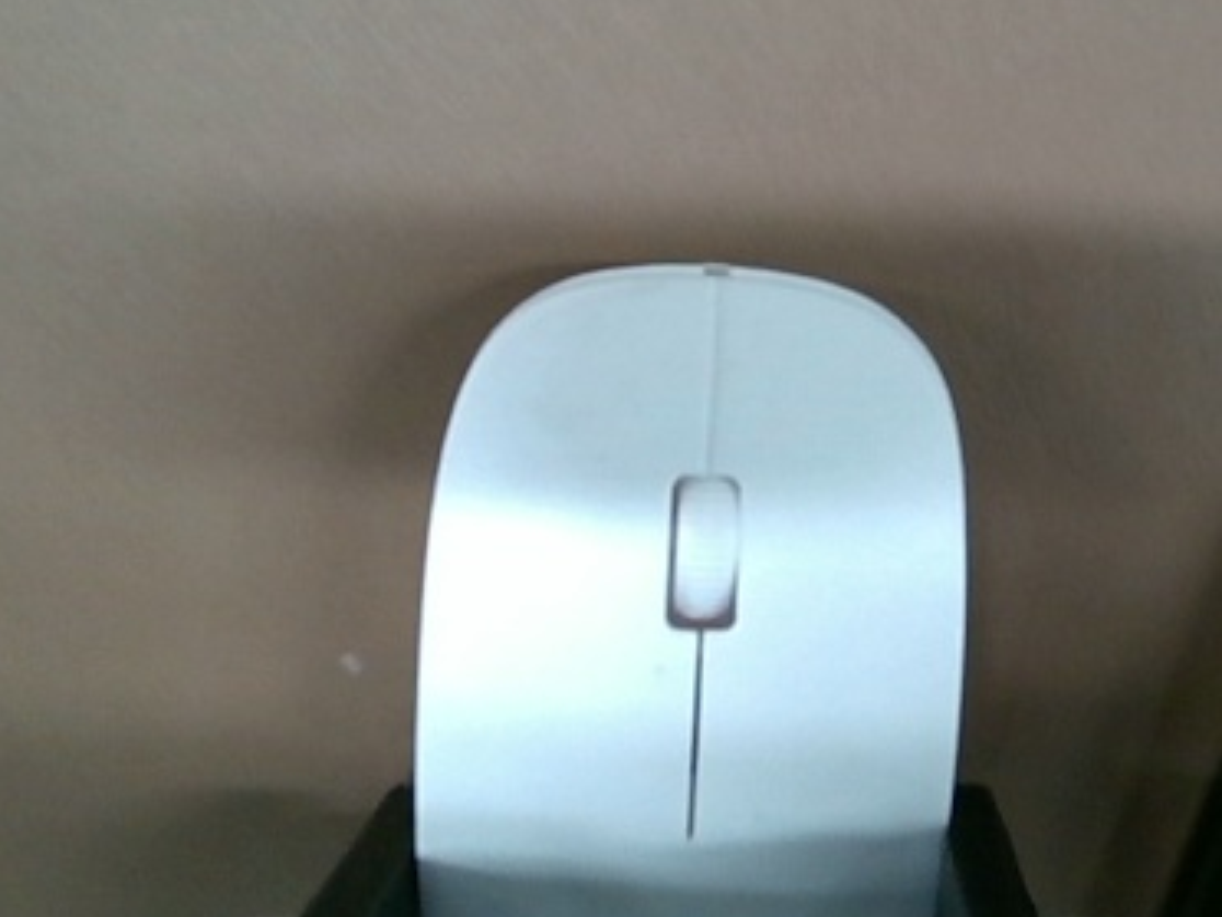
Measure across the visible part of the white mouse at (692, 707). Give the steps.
Physical size ≈ 5.7 cm
Endpoints: (418, 693), (956, 721)
Size in pixels = √((956 − 418)² + (721 − 693)²) = 539 px
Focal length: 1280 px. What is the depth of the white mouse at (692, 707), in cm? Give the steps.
Distance = focal length × physical size ÷ size in pixels = 1280 × 5.7 ÷ 539 = 13.5 cm
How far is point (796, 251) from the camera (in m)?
0.146
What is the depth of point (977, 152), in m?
0.145
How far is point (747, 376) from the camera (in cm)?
13.5
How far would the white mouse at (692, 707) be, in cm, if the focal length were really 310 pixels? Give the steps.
Distance = focal length × physical size ÷ size in pixels = 310 × 5.7 ÷ 539 = 3.3 cm
